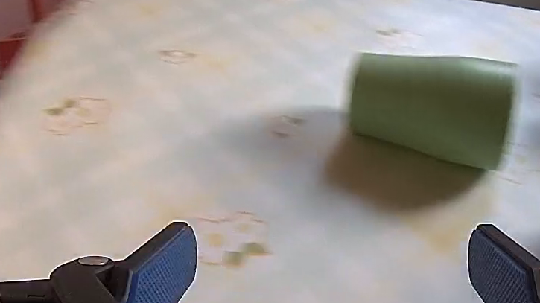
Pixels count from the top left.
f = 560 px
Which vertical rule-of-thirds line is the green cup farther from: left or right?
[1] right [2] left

[2]

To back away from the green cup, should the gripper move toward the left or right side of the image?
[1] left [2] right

[1]

